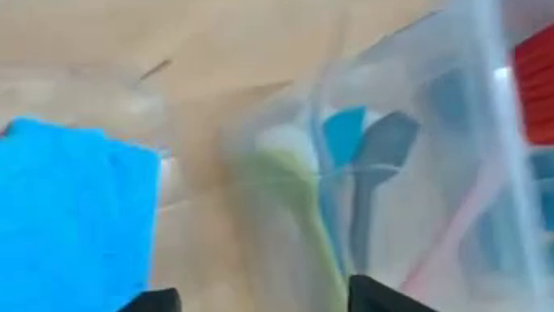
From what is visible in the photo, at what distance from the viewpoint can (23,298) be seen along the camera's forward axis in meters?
0.166

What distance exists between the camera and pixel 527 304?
17.7cm

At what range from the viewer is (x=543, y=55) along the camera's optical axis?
283 mm

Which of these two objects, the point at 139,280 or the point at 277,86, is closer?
the point at 139,280

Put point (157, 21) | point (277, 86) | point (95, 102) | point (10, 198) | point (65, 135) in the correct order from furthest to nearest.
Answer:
point (277, 86) → point (157, 21) → point (95, 102) → point (65, 135) → point (10, 198)

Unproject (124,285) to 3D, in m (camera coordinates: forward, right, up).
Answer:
(0.195, -0.060, -0.051)

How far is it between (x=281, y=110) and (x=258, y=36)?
4.5 cm

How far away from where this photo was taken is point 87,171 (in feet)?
0.634

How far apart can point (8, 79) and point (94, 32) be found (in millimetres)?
47

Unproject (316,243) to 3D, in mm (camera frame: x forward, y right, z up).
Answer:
(282, 20, -47)

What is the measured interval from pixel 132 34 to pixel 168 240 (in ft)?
0.325

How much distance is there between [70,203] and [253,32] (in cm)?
16.3

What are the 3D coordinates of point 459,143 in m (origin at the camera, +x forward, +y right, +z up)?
(0.196, 0.064, 0.004)

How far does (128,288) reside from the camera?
0.196 m

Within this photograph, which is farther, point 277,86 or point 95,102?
point 277,86

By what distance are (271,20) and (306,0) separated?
0.040m

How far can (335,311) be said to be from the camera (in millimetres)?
294

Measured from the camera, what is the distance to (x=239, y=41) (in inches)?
11.70

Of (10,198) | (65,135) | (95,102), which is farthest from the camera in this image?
(95,102)

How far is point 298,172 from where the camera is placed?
0.912 ft

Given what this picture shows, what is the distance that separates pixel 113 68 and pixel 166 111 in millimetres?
33

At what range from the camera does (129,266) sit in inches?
7.83

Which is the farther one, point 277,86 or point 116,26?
point 277,86
